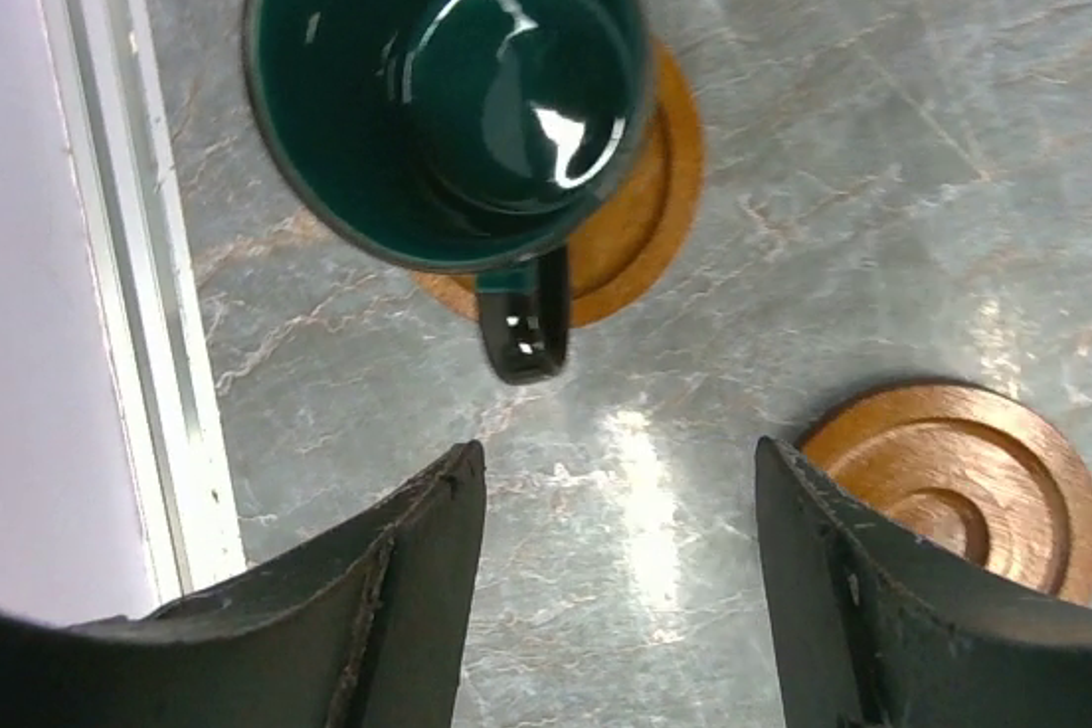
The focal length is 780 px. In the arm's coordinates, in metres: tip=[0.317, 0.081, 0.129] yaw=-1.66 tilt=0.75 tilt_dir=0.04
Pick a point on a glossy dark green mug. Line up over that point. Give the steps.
Glossy dark green mug: pixel (448, 54)
Going straight down, the gripper lands at: (663, 377)
Error right in the picture ≈ -0.059 m
Error up in the picture ≈ 0.098 m
Picture right, in the arm's axes = (cos(yaw), sin(yaw)) = (cos(-1.66), sin(-1.66)) = (-0.089, -0.996)
Picture up, in the arm's axes = (-sin(yaw), cos(yaw)) = (0.996, -0.089)
Move = error right × picture right + error up × picture up = -0.059 × (-0.089, -0.996) + 0.098 × (0.996, -0.089) = (0.103, 0.050) m
Goal = tip + move = (0.317, 0.081) + (0.103, 0.050) = (0.420, 0.131) m
Length of the move = √(0.103² + 0.050²) = 0.114 m
Lined up to begin with (within 0.02 m)? 0.114 ≥ 0.02, so no
